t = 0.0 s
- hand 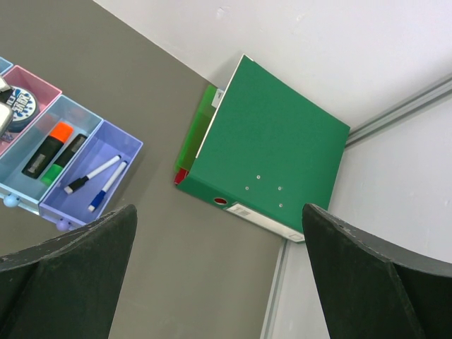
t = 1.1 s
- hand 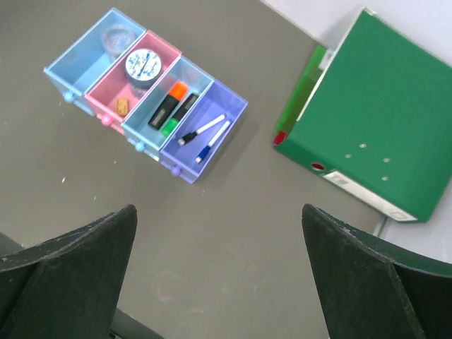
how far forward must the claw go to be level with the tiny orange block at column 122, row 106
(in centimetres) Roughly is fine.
35 cm
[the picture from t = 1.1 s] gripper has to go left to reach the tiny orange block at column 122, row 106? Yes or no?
yes
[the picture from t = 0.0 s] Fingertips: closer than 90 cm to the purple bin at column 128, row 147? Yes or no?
yes
